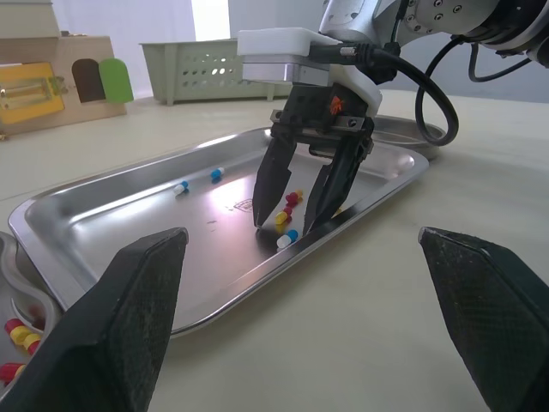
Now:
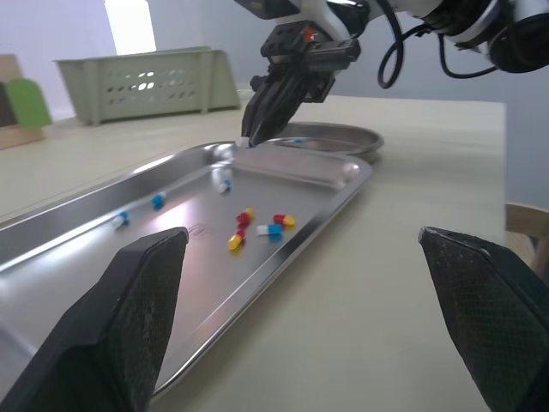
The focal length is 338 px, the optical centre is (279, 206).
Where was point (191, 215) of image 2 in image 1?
[245, 191]
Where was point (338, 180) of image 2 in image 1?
[391, 172]
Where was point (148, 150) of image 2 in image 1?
[213, 130]
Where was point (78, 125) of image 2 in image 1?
[155, 104]
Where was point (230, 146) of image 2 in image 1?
hidden
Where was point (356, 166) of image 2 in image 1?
[411, 160]
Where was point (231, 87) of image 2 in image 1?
hidden
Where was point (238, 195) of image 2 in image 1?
[292, 176]
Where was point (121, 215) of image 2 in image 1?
[182, 184]
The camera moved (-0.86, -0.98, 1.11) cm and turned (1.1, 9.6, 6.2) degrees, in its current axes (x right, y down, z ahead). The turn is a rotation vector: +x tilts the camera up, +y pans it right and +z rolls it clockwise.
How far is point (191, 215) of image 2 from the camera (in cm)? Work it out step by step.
Match in image 1: (245, 191)
Lens distortion: small
With the camera's turn undone = (245, 191) rotated by (-1.1, -9.6, -6.2) degrees = (185, 204)
Disparity in y = 204 - 215 = -11 px
Pixels from centre = 204 - 206 = -2 px
Depth = (focal length × move down - pixels from centre × move ahead) / disparity = (338 × (-0.98) - (-2) × 1.11) / (-11) = (-331.24 - (-2.22)) / (-11) = -329.02 / (-11) = 29.9 cm
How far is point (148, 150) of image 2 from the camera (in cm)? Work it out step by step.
Match in image 1: (213, 130)
Lens distortion: small
With the camera's turn undone = (213, 130) rotated by (-1.1, -9.6, -6.2) degrees = (144, 144)
Disparity in y = 144 - 150 = -6 px, too small to triangulate
Depth by eye ≈ 46.4 cm
